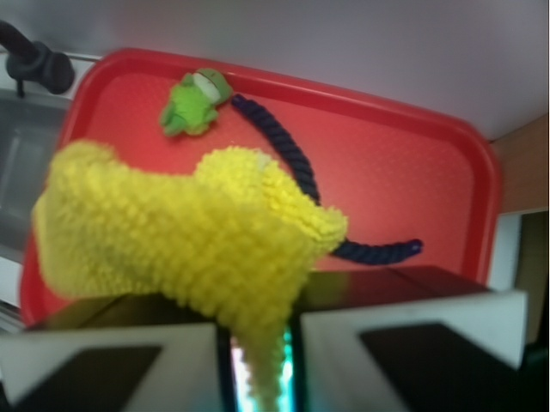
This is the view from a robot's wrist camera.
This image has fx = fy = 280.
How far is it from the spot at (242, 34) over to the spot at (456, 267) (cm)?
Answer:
About 28.4 cm
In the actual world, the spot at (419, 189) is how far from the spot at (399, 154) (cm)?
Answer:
About 3.8 cm
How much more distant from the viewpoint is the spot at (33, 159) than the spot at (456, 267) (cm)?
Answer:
About 4.6 cm
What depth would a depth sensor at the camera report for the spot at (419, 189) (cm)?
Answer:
About 26.5 cm
